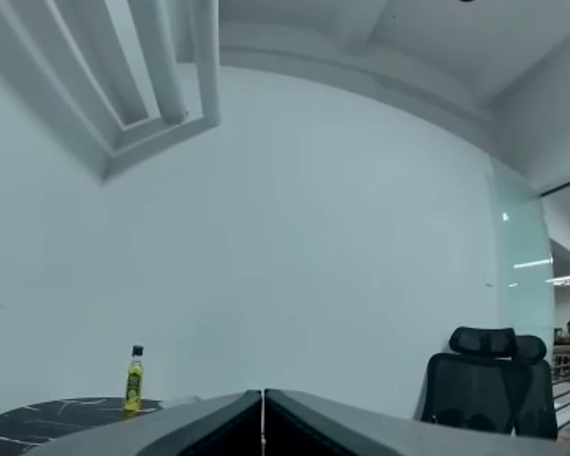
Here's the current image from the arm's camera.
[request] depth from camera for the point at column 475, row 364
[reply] about 98 cm
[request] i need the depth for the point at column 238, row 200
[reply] about 115 cm
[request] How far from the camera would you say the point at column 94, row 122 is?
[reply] about 93 cm
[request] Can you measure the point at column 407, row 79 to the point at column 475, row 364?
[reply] about 220 cm
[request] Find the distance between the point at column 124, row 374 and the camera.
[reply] about 80 cm
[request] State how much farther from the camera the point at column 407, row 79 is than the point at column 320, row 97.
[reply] about 39 cm
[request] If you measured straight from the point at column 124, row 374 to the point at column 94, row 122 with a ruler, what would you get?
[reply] about 119 cm
